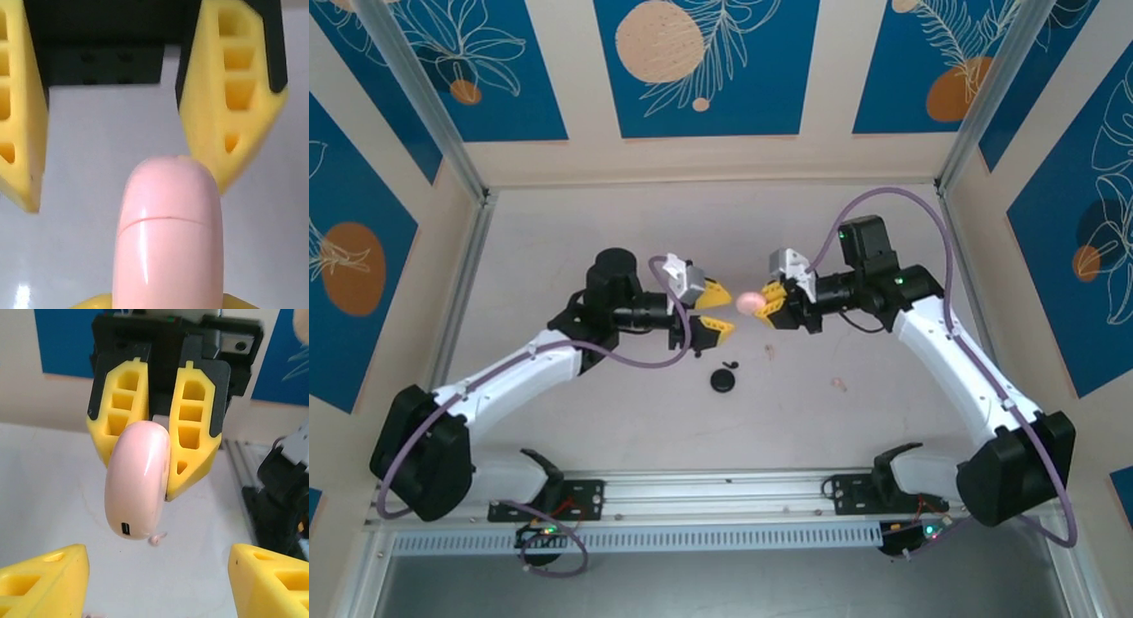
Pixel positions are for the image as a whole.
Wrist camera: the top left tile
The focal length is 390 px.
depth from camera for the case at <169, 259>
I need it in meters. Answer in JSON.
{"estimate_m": 0.063}
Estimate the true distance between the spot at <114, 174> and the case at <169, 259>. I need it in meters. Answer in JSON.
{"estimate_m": 0.401}
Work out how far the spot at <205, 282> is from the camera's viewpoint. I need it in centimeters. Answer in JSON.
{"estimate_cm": 6.4}
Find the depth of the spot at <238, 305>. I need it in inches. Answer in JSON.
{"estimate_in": 3.2}
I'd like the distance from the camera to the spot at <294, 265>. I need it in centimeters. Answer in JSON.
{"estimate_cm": 36.8}
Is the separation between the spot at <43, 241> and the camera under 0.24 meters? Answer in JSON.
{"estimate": false}
